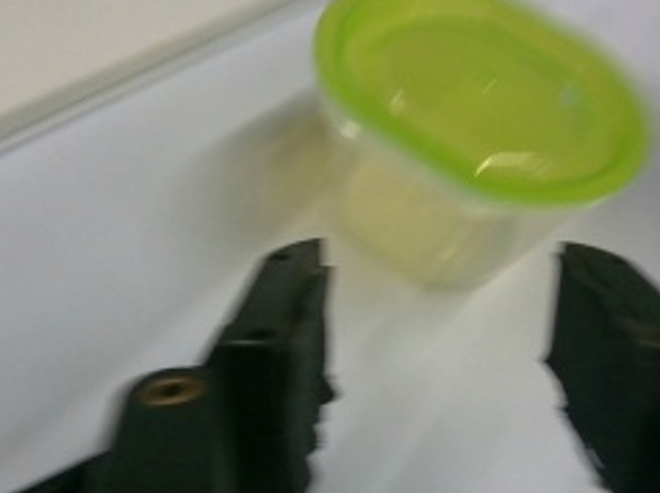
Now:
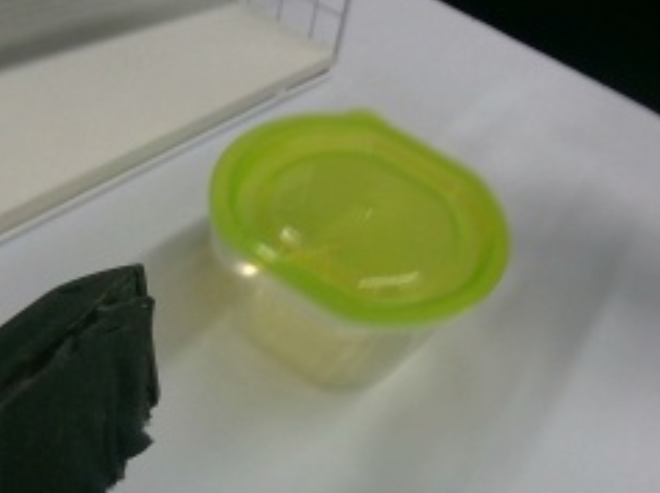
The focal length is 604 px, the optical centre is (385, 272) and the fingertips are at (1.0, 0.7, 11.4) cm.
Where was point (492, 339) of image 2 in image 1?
[605, 237]
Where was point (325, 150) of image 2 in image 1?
[435, 17]
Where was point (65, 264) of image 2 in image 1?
[133, 152]
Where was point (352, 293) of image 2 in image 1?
[482, 169]
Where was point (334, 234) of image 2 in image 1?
[450, 107]
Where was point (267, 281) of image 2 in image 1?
[384, 150]
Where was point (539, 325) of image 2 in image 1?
[648, 230]
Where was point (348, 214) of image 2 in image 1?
[463, 88]
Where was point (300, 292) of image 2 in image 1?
[425, 162]
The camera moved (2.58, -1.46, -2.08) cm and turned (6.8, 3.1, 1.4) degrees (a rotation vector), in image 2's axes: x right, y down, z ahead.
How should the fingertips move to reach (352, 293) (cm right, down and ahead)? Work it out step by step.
Match in image 1: (482, 169)
Lens distortion: small
Without the rotation = (482, 169) rotated by (-6.8, -3.1, -1.4) degrees = (446, 240)
Shift in x = 446 - 352 = 94 px
Pixels from centre = 446 - 385 = 61 px
Depth = (focal length * move right - pixels from centre * move ahead) / shift = (604 * 2.58 - 61 * (-2.08)) / 94 = (1558.32 - (-126.88)) / 94 = 1685.2 / 94 = 17.9 cm
Right of the camera = (x - centre x) * depth / focal length = (352 - 385) * 17.9 / 604 = -1.0 cm
Down from the camera = (y - centre y) * depth / focal length = (293 - 272) * 17.9 / 604 = 0.6 cm
Offset = (right, down, depth) - fingertips = (-1.0, 0.6, 17.9) - (1.0, 0.7, 11.4) = (-2.0, -0.1, 6.5) cm
Is that point where the fingertips would close? no
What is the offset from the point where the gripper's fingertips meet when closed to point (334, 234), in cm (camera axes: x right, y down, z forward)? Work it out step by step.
Match in image 1: (450, 107)
Lens distortion: small
Without the rotation = (450, 107) rotated by (-6.8, -3.1, -1.4) degrees = (413, 181)
Shift in x = 413 - 334 = 79 px
Pixels from centre = 413 - 385 = 28 px
Depth = (focal length * move right - pixels from centre * move ahead) / shift = (604 * 2.58 - 28 * (-2.08)) / 79 = (1558.32 - (-58.24)) / 79 = 1616.56 / 79 = 20.5 cm
Right of the camera = (x - centre x) * depth / focal length = (334 - 385) * 20.5 / 604 = -1.7 cm
Down from the camera = (y - centre y) * depth / focal length = (234 - 272) * 20.5 / 604 = -1.3 cm
Offset = (right, down, depth) - fingertips = (-1.7, -1.3, 20.5) - (1.0, 0.7, 11.4) = (-2.7, -2.0, 9.1) cm
Is that point where the fingertips would close? no
